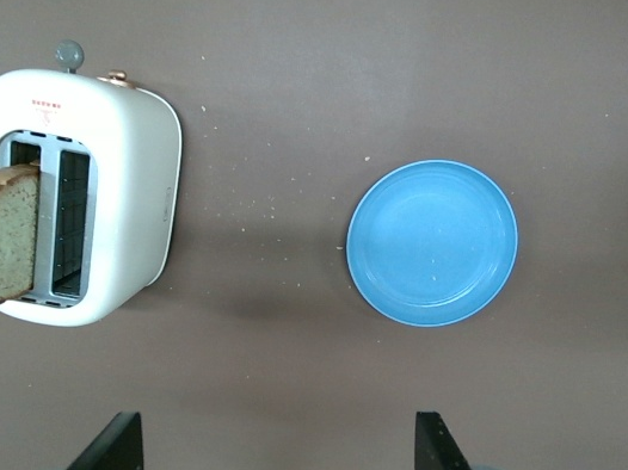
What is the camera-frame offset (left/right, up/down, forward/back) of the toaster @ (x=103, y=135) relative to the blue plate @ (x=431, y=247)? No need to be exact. 316mm to the left, 92mm up, 175mm back
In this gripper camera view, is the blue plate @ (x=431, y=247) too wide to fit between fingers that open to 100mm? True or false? true
